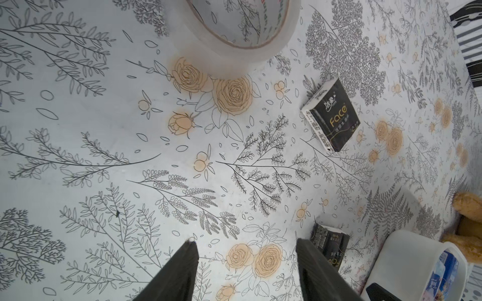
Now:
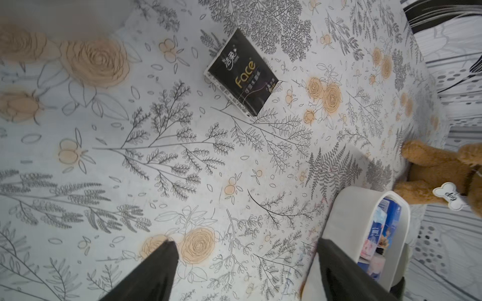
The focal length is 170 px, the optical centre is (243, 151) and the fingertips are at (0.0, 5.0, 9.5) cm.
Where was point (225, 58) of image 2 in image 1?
[326, 102]
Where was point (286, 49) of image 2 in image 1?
[363, 94]
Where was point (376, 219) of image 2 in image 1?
[435, 270]
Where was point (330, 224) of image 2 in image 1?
[380, 265]
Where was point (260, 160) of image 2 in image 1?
[329, 190]
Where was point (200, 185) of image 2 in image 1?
[280, 205]
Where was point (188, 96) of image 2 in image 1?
[285, 128]
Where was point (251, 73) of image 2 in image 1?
[343, 115]
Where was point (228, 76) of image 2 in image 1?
[325, 116]
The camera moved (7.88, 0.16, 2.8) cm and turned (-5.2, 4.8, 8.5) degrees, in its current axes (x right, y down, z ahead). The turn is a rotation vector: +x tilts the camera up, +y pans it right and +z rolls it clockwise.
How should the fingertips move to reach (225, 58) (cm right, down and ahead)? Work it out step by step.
Same point in image 1: (326, 102)
Lens distortion: small
Without the rotation = (326, 102) rotated by (5.2, -4.8, -8.5) degrees = (302, 76)
Disparity in x = 302 - 225 = 77 px
Pixels from centre = 302 - 243 = 59 px
Depth = (focal length * move right - pixels from centre * move ahead) / disparity = (170 * 7.88 - 59 * 2.8) / 77 = (1339.6 - 165.2) / 77 = 1174.4 / 77 = 15.3 cm
Right of the camera ~ -1.7 cm
Down from the camera ~ -7.9 cm
Offset = (right, down, depth) - fingertips = (-1.7, -7.9, 15.3) - (0.0, 5.0, 9.5) = (-1.7, -12.9, 5.8) cm
If I closed now, would that point be between the fingertips? no
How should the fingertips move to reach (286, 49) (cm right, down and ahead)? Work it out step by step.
Same point in image 1: (363, 94)
Lens distortion: small
Without the rotation = (363, 94) rotated by (5.2, -4.8, -8.5) degrees = (336, 64)
Disparity in x = 336 - 286 = 50 px
Pixels from centre = 336 - 243 = 93 px
Depth = (focal length * move right - pixels from centre * move ahead) / disparity = (170 * 7.88 - 93 * 2.8) / 50 = (1339.6 - 260.4) / 50 = 1079.2 / 50 = 21.6 cm
Right of the camera ~ 5.5 cm
Down from the camera ~ -12.2 cm
Offset = (right, down, depth) - fingertips = (5.5, -12.2, 21.6) - (0.0, 5.0, 9.5) = (5.5, -17.2, 12.1) cm
If I closed now, would that point be between the fingertips? no
